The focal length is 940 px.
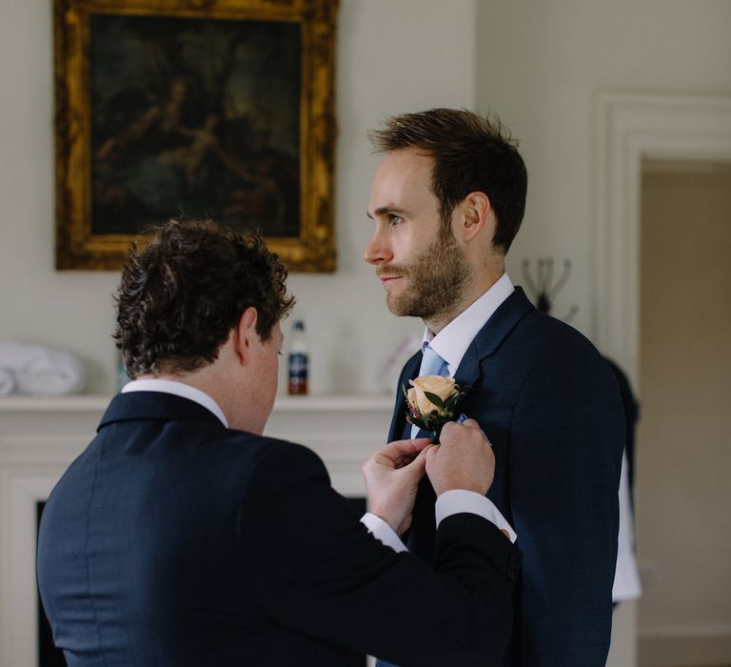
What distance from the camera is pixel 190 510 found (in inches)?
44.8

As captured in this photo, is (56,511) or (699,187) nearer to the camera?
(56,511)

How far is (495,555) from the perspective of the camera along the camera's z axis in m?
1.31

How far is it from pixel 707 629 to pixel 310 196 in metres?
3.38

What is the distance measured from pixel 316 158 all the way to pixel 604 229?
1324mm

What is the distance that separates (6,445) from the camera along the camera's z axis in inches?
137

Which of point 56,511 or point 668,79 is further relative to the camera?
point 668,79

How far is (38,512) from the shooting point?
3557mm

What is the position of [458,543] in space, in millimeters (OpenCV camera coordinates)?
(129, 291, 1310)

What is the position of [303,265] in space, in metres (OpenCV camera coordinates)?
(-0.24, -0.26, 3.67)

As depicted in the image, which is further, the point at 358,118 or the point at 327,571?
the point at 358,118

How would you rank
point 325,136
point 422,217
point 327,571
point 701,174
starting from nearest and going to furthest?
point 327,571
point 422,217
point 325,136
point 701,174

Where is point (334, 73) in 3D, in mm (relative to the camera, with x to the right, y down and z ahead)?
(-121, -1011, 3678)

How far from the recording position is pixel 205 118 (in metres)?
3.65

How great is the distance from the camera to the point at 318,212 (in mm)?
3676

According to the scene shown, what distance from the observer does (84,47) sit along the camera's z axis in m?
3.57

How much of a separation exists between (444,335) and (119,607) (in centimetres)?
72

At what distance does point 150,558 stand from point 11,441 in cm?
257

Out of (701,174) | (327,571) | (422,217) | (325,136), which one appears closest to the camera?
(327,571)

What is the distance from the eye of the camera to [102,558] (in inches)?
46.7

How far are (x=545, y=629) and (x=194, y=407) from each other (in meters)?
0.60

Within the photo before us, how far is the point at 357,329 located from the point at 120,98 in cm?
127

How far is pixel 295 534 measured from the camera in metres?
1.16
